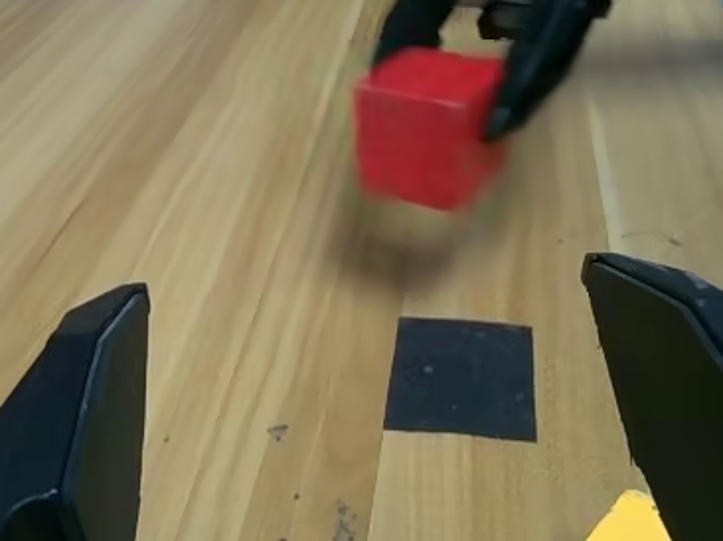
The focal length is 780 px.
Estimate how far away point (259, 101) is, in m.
0.45
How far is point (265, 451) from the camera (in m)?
0.26
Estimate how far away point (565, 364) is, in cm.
27.1
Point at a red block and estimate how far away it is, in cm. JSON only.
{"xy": [423, 103], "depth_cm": 24.6}
